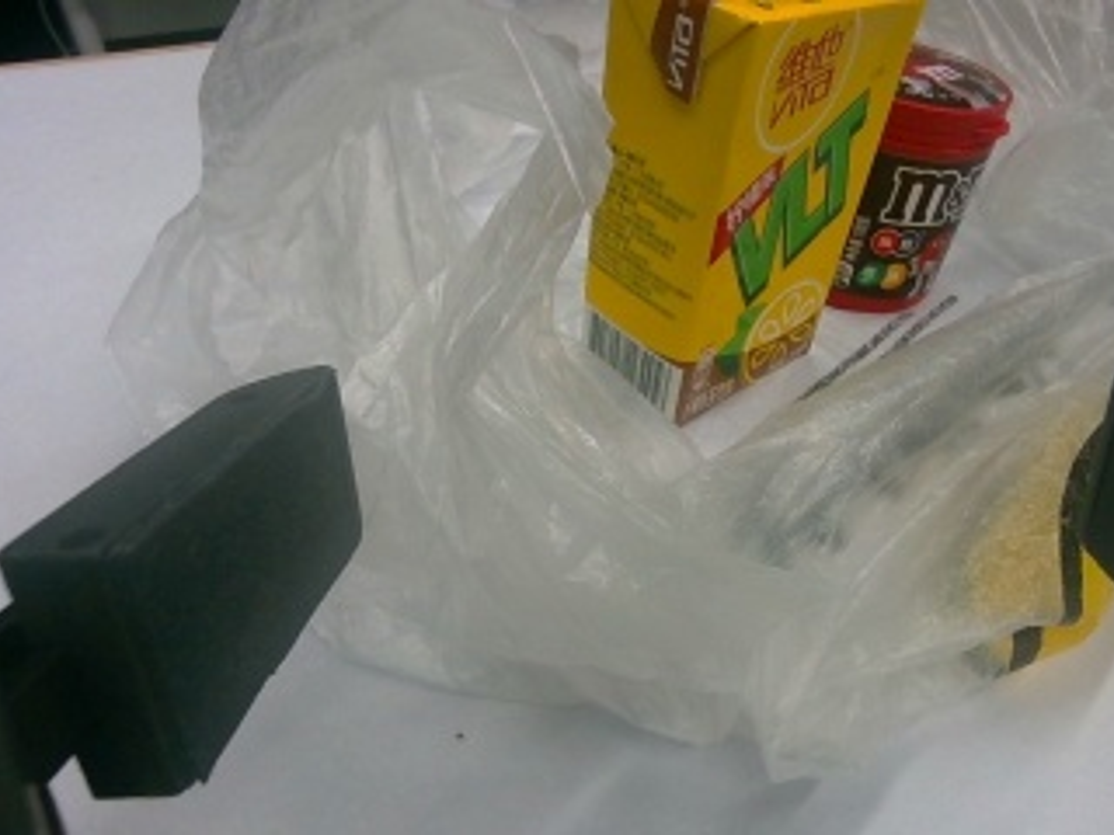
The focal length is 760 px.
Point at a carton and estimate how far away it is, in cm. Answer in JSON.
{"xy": [732, 193], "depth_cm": 16.8}
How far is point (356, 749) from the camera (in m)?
0.141
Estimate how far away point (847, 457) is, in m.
0.157
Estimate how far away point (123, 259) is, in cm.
23.7
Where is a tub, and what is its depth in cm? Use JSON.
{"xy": [920, 172], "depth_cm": 23.0}
